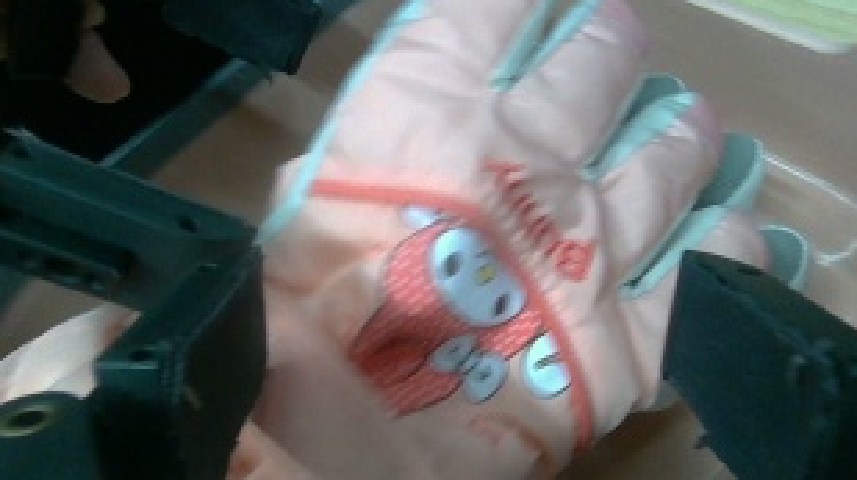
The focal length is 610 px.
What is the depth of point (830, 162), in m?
0.20
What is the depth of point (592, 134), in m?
0.14
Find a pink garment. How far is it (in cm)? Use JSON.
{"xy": [483, 201], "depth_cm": 12.2}
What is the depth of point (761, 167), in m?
0.17
